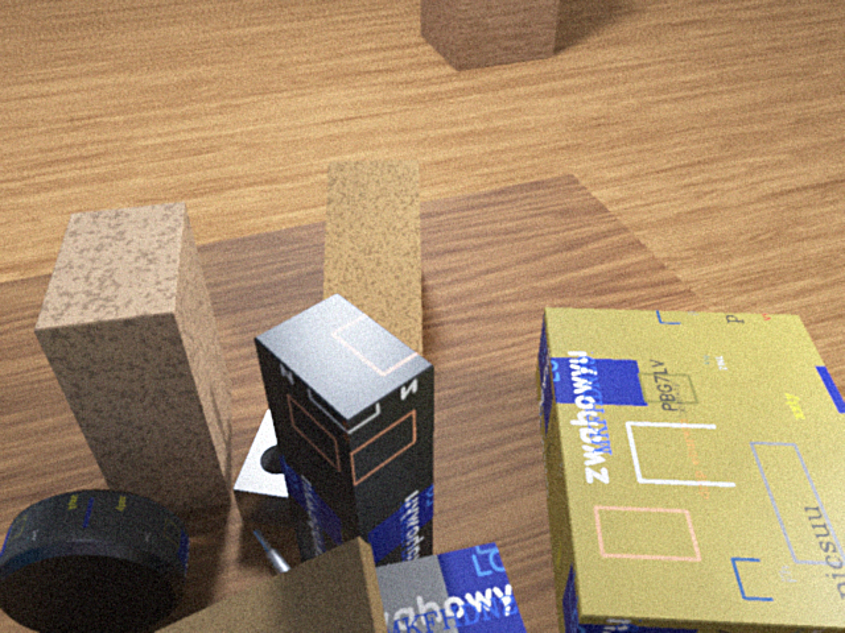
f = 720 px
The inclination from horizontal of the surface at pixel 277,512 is 90°.
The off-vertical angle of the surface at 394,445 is 0°.
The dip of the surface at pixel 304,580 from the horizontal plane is 24°.
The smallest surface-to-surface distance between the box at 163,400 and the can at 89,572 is 3.8 centimetres.
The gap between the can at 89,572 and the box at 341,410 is 5.3 centimetres.
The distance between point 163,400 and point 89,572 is 8.6 centimetres.
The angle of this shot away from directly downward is 49°.
